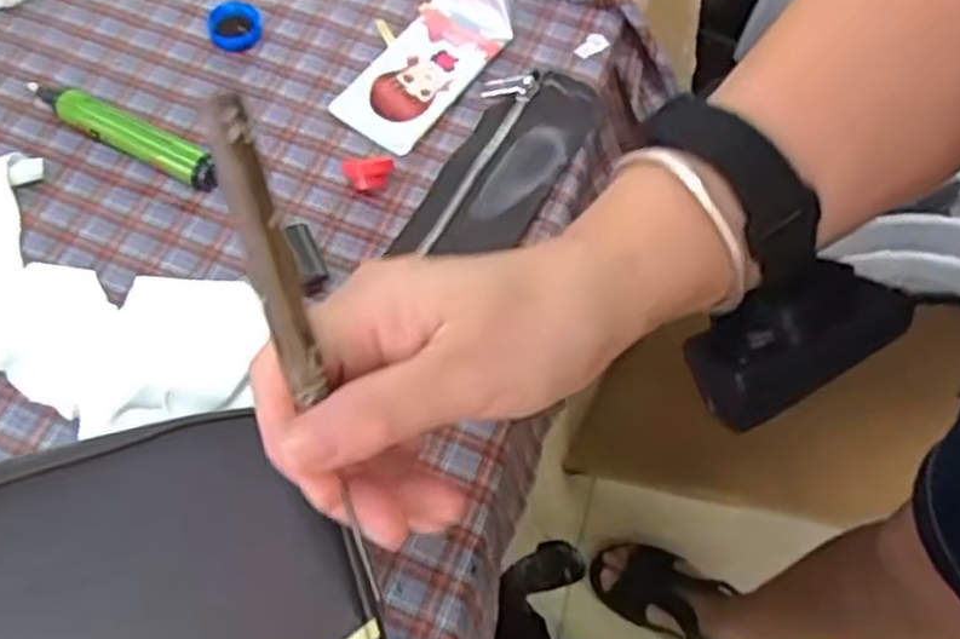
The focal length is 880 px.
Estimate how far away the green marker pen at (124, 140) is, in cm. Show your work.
Opposite edges: (27, 83), (215, 177)
True span parallel to the image plane ≈ 11.0 cm
Span in the image = sqrt((215 - 27)^2 + (177 - 83)^2) = 210 px
Distance from the camera = focal length * true span / span in the image = 880 * 11.0 / 210 = 46.1 cm
